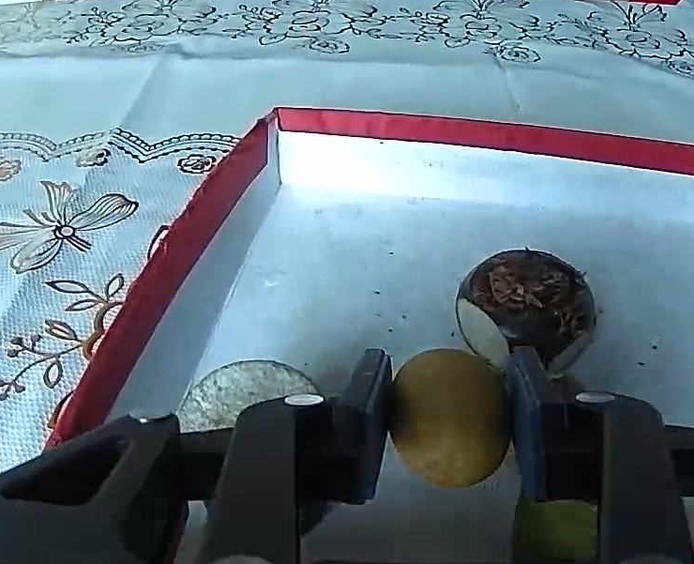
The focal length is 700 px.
the surface at 113,129 observed depth: 34.1 cm
foreground pick, the surface at 674,369 vs the yellowish round fruit seen at 448,416: the yellowish round fruit seen at 448,416
the surface at 429,300 depth (from camera): 23.7 cm
camera range to the surface at 500,85: 38.1 cm
the surface at 617,244 distance from viewpoint: 25.7 cm
closer to camera (the surface at 475,100 vs the surface at 403,225): the surface at 403,225
